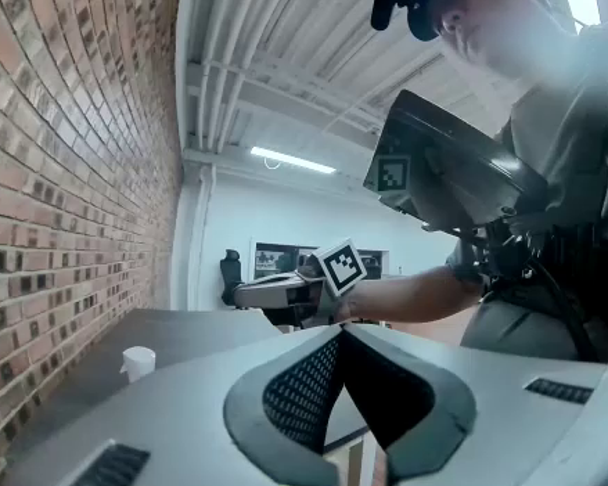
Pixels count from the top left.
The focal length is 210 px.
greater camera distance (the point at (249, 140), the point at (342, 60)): the point at (249, 140)
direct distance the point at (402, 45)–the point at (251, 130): 2.38 m
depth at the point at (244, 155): 3.20 m
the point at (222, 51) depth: 1.22 m
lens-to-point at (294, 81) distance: 1.66 m
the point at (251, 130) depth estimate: 2.93 m
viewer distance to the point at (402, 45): 1.23 m
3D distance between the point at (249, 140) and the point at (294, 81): 1.75 m
